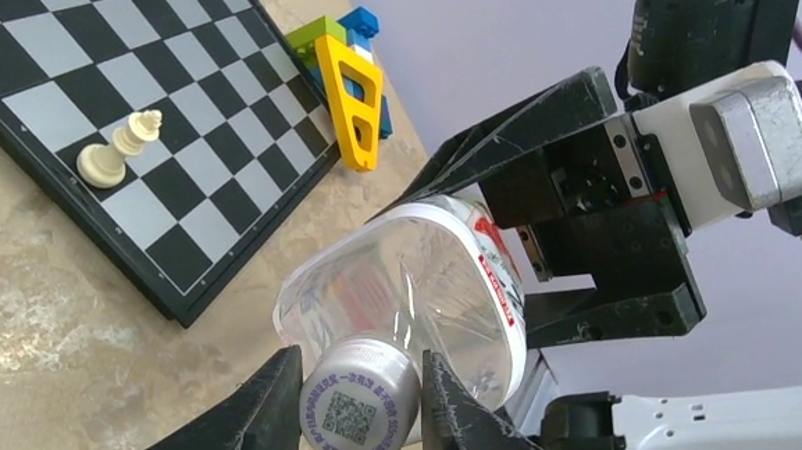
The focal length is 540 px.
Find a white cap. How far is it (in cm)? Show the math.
Pixel: (360, 395)
Edges: (309, 377), (411, 428)
Span in the image = √((411 − 309)² + (428 − 377)²) = 114 px
Real span ≈ 2.8 cm
Distance from the camera = focal length × real span ÷ span in the image = 540 × 2.8 ÷ 114 = 13.3 cm
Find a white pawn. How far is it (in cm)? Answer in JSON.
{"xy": [100, 165], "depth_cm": 30.2}
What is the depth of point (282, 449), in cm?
11.3
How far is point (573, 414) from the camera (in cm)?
48.6
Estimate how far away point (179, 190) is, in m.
0.358
